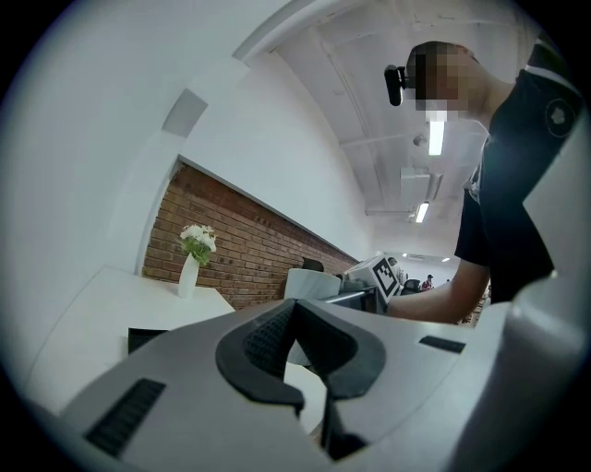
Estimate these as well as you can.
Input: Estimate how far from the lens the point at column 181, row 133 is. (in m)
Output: 0.486 meters.
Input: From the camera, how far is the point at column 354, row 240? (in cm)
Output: 277.1 centimeters.
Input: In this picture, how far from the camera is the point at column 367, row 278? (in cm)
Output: 19.1 centimeters.
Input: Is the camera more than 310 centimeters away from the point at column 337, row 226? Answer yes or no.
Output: No.
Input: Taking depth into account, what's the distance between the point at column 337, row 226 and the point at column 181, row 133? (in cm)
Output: 201.9 centimeters.
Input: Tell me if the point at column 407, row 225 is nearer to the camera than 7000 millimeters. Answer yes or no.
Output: Yes.
